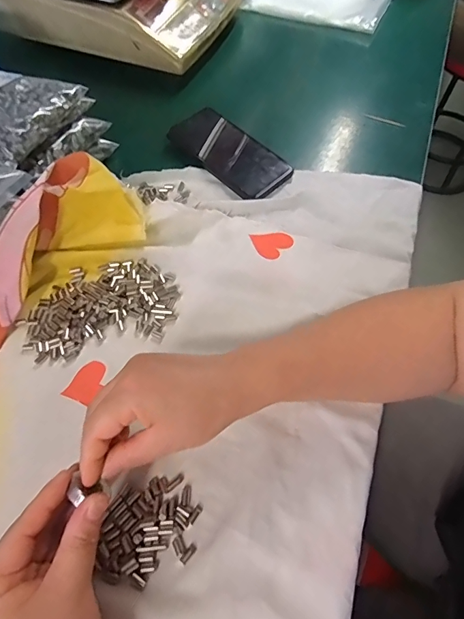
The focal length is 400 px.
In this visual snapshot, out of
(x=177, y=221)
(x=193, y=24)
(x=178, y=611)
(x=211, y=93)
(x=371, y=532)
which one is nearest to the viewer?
(x=178, y=611)

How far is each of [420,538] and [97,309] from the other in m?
0.412

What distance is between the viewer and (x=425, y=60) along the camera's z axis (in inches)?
25.54

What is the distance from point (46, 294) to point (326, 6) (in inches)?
27.73

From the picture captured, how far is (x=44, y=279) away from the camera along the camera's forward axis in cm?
39.5

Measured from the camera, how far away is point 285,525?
11.96 inches

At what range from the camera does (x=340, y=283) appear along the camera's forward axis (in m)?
0.401

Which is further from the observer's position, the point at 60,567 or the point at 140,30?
the point at 140,30

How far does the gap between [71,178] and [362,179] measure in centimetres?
33.2

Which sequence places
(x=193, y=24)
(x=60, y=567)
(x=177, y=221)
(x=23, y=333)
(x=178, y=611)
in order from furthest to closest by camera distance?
(x=193, y=24) → (x=177, y=221) → (x=23, y=333) → (x=178, y=611) → (x=60, y=567)

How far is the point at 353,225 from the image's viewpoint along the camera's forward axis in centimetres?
44.1

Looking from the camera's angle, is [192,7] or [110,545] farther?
[192,7]

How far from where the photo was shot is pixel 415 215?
44.9 centimetres

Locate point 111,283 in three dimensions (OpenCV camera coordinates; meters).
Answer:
(-0.121, -0.029, 0.405)

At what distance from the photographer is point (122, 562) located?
0.956 feet

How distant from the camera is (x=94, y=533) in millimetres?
255

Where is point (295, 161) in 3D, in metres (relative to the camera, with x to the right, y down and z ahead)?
(0.120, -0.282, 0.727)

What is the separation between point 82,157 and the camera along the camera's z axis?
40.3 centimetres

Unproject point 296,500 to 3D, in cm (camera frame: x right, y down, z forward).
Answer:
(4.9, 14.1, 31.1)

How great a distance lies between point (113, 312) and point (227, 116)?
1.607ft

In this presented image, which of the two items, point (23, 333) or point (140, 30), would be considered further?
point (140, 30)

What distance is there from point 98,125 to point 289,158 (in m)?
0.379

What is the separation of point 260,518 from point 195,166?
38.3 cm
